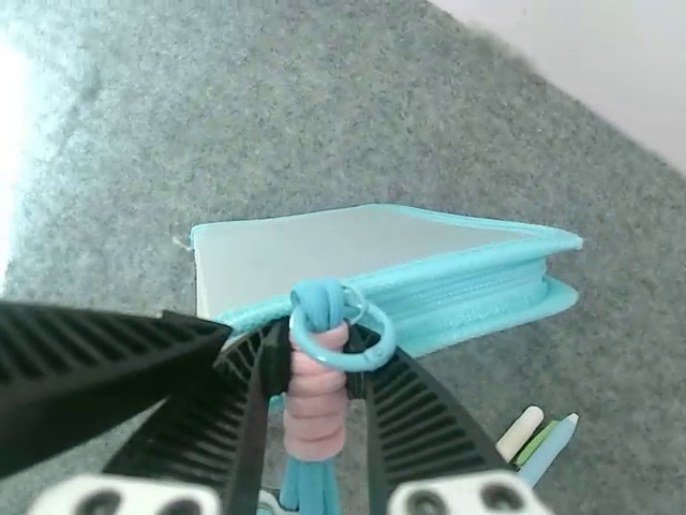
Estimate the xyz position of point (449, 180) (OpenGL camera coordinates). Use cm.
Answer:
(7.2, 5.8, -35.9)

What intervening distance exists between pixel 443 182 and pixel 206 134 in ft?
0.579

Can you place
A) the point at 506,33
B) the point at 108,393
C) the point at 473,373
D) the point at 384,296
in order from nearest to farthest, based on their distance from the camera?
the point at 108,393 < the point at 384,296 < the point at 473,373 < the point at 506,33

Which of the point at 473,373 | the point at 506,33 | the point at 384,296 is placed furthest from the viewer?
the point at 506,33

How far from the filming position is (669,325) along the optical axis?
0.338m

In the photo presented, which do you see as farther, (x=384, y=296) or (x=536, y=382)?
(x=536, y=382)

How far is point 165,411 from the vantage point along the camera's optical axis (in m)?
0.095

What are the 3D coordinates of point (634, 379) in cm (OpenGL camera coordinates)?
(18.8, -8.1, -32.5)

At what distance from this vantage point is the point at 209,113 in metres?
0.357

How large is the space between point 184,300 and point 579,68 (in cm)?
33.9

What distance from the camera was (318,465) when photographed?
0.431 feet

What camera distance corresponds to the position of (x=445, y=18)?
40.2 cm

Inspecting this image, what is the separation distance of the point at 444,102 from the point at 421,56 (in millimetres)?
45

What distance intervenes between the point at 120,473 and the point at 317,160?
297 mm

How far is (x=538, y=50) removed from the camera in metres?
0.385

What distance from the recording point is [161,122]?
13.83 inches

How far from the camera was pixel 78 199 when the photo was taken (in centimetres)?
32.9

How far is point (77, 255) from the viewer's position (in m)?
0.318

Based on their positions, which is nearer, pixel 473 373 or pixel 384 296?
pixel 384 296

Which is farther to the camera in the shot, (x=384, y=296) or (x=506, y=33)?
(x=506, y=33)

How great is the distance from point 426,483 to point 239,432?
3.5cm

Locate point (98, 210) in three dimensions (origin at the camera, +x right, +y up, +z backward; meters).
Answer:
(-0.172, 0.032, -0.328)

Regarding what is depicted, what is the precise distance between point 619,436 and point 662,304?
0.099 metres
